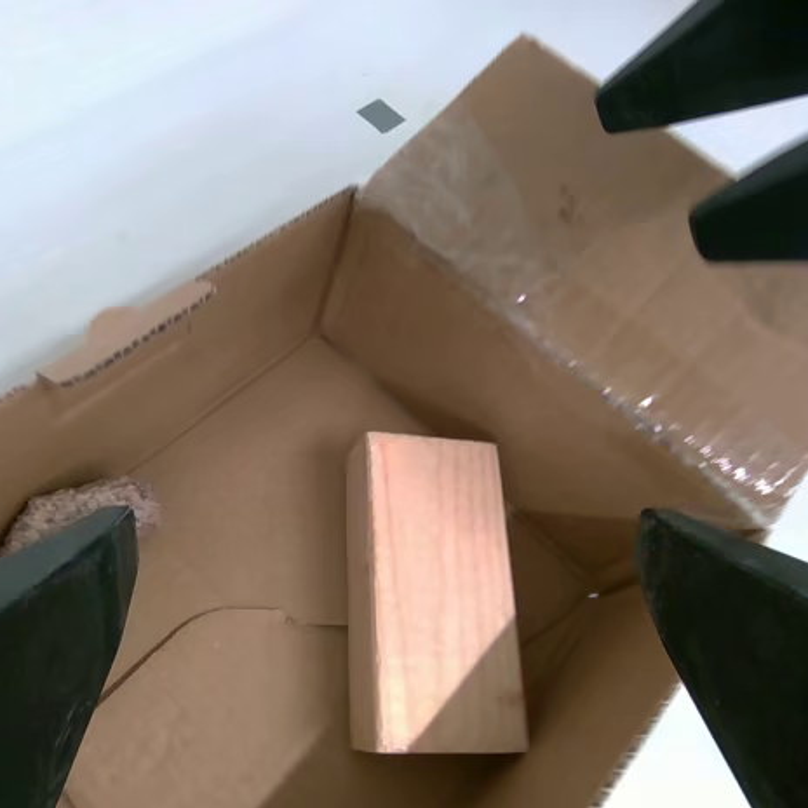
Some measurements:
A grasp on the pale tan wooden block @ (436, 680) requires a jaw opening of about 67 mm.
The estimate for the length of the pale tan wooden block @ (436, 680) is 122 mm.
